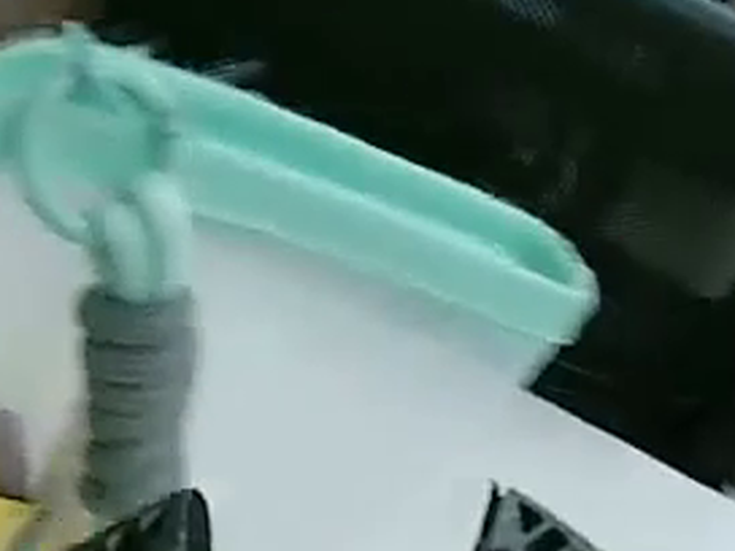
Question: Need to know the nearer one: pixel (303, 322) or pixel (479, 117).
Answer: pixel (303, 322)

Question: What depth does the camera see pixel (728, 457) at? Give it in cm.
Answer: 76.4

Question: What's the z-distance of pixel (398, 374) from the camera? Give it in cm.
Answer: 55.6

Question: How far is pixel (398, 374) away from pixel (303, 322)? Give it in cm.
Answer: 5.0

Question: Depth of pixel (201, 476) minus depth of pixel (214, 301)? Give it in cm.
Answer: -9.6

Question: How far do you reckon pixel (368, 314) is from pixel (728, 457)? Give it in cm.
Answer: 30.0

